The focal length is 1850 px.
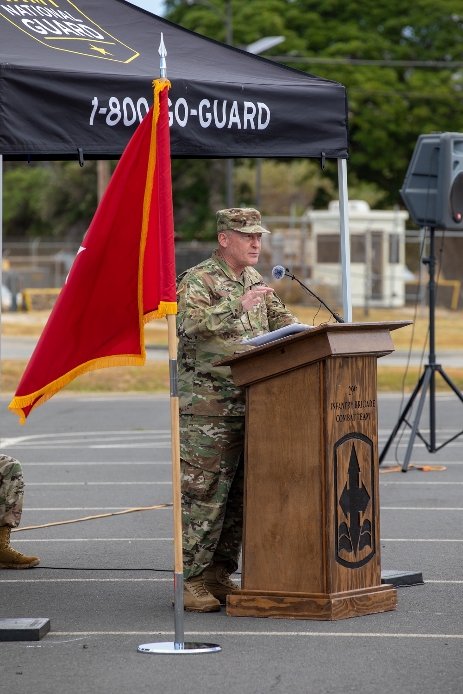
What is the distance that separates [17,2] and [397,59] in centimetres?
5805

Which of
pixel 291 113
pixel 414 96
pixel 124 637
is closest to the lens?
pixel 124 637

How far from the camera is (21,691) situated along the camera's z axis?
292 inches

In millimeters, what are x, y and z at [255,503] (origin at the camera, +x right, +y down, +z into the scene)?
(123, 791, 9352)

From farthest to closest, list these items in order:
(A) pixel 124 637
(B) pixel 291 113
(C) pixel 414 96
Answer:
(C) pixel 414 96 → (B) pixel 291 113 → (A) pixel 124 637

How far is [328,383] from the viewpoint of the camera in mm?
8961

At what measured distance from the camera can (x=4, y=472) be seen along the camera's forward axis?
11.2m

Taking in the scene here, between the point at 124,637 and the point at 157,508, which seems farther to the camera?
the point at 157,508

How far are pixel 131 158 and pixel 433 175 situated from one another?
29.3 feet

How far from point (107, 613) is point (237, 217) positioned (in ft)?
7.12

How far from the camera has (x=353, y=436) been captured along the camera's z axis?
9.27 metres

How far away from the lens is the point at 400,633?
8.74m

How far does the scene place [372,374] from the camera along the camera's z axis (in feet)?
31.2

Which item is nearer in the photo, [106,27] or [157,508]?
[106,27]

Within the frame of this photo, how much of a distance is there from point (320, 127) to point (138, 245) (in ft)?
8.03

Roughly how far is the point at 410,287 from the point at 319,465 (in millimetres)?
58517

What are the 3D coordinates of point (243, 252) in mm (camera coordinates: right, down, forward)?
(63, -500, 9797)

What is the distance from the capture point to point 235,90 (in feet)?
33.7

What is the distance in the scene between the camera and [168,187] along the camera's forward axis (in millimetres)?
8664

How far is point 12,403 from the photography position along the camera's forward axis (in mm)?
9078

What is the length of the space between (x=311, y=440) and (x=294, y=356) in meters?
0.42

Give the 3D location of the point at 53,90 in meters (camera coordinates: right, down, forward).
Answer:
(-0.89, -1.28, 9.21)

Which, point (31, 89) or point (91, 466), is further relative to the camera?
point (91, 466)
